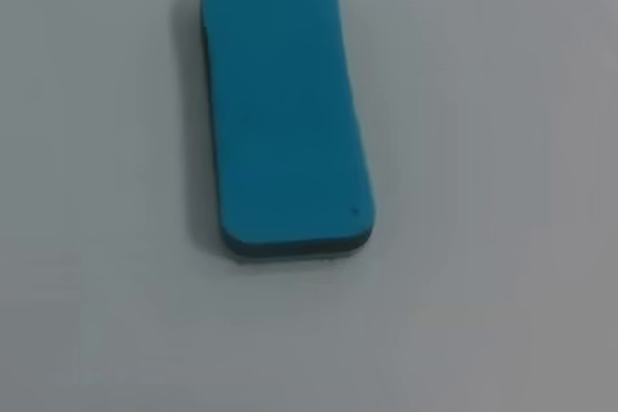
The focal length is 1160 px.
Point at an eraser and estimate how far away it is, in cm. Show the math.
Location: (281, 107)
Endpoints: (210, 119), (353, 106)
Apparent size = √((353 − 210)² + (119 − 106)²) = 144 px
Physical size ≈ 4.7 cm
Distance = focal length × physical size / apparent size = 1160 × 4.7 / 144 = 37.9 cm
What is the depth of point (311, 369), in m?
0.368
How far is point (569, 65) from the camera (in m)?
0.400
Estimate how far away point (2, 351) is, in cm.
37.6
